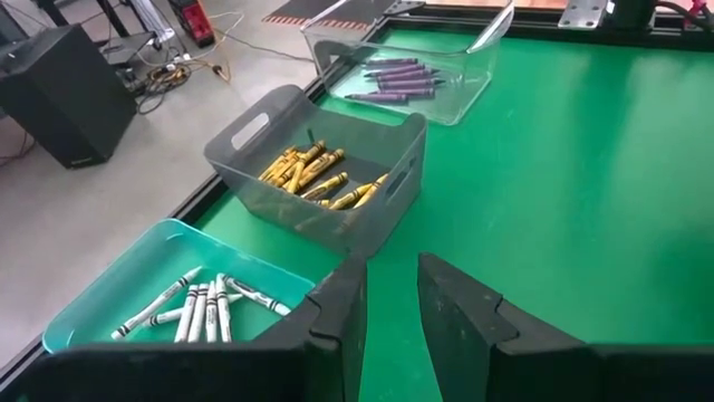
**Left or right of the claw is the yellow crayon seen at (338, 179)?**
Left.

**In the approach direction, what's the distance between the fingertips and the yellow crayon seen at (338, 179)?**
11.4 inches.

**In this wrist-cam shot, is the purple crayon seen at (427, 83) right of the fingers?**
Yes.

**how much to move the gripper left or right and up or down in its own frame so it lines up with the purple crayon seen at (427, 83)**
2.8 inches to the right / 1.7 inches up.

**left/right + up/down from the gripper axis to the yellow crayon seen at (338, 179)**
1.4 inches to the left / 2.2 inches down.

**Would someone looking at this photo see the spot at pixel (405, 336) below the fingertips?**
Yes.

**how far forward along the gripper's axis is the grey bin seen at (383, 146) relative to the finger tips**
11.7 inches.

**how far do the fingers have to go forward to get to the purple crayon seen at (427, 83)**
14.3 inches.

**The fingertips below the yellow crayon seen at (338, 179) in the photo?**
Yes.

